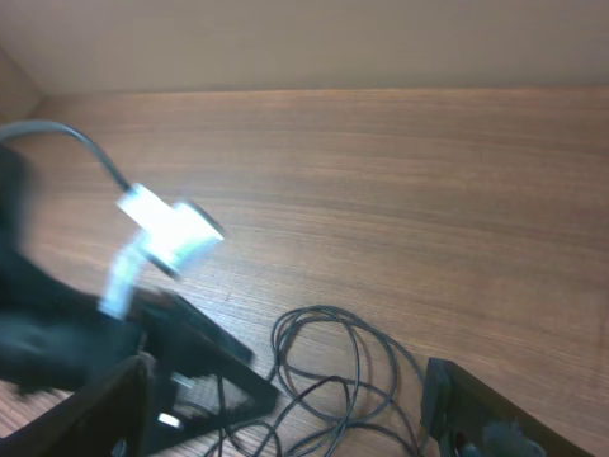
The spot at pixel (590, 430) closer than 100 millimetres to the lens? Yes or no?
No.

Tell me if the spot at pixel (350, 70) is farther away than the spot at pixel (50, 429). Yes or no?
Yes.

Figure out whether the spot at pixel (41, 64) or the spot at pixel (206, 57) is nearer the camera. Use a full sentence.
Out of the spot at pixel (206, 57) and the spot at pixel (41, 64), closest to the camera is the spot at pixel (206, 57).

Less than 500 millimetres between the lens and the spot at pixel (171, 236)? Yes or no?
Yes.

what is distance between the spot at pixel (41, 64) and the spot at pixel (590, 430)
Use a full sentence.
Going straight from the spot at pixel (41, 64) to the spot at pixel (590, 430) covers 1105 millimetres.

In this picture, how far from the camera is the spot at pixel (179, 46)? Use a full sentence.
Looking through the camera, the spot at pixel (179, 46) is about 710 millimetres away.

